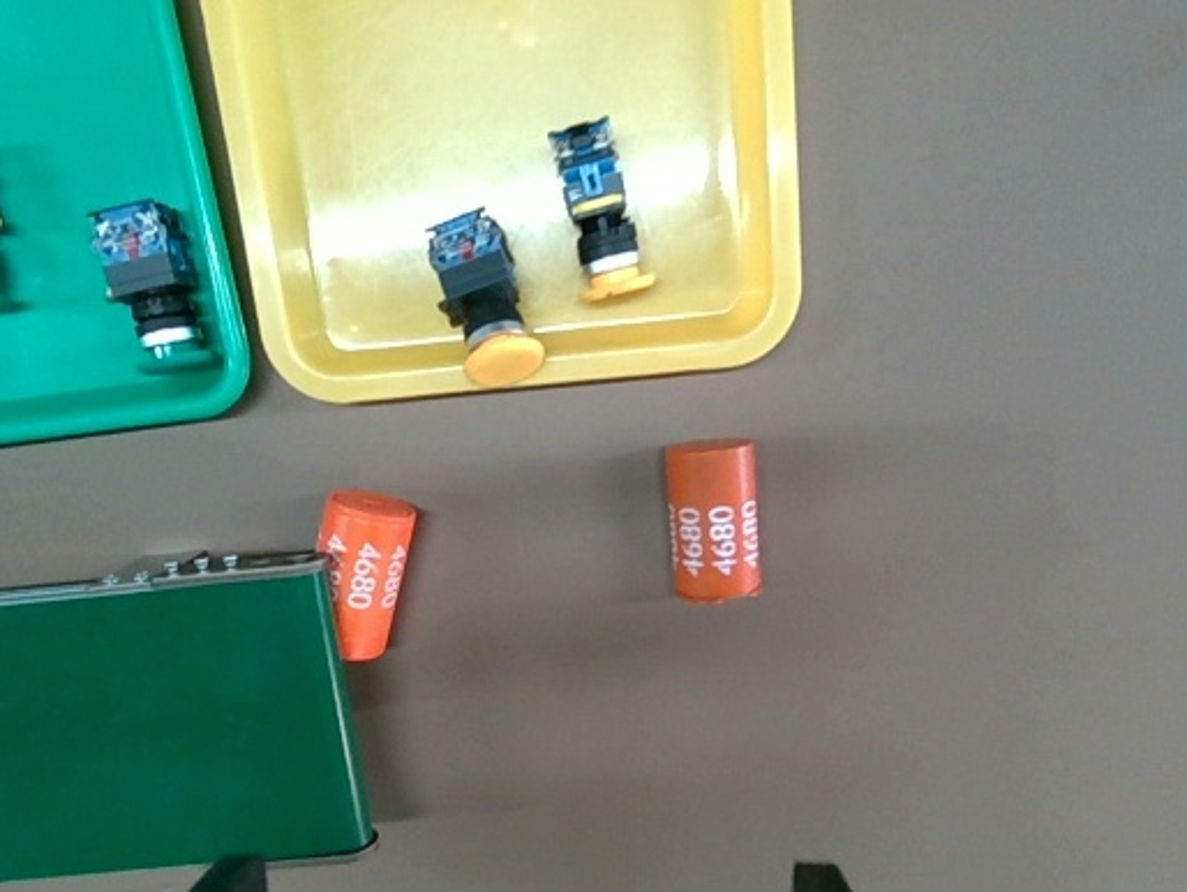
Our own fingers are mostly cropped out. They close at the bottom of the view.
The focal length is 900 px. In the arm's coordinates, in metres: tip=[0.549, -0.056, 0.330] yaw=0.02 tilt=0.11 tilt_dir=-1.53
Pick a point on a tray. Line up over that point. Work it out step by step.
Tray: at (753, 229)
Spot straight below the gripper: (569, 531)
Offset right in the picture ~ 0.095 m
Offset up in the picture ~ 0.154 m
Picture right, in the arm's axes = (cos(yaw), sin(yaw)) = (cos(0.02), sin(0.02)) = (1.000, 0.020)
Picture up, in the arm's axes = (-sin(yaw), cos(yaw)) = (-0.020, 1.000)
Move = offset right * picture right + offset up * picture up = 0.095 * (1.000, 0.020) + 0.154 * (-0.020, 1.000) = (0.092, 0.156) m
Target = tip + move = (0.549, -0.056) + (0.092, 0.156) = (0.641, 0.100) m
Distance to move = sqrt(0.092**2 + 0.156**2) = 0.181 m
Lined up to begin with (within 0.02 m)? 0.181 >= 0.02, so no
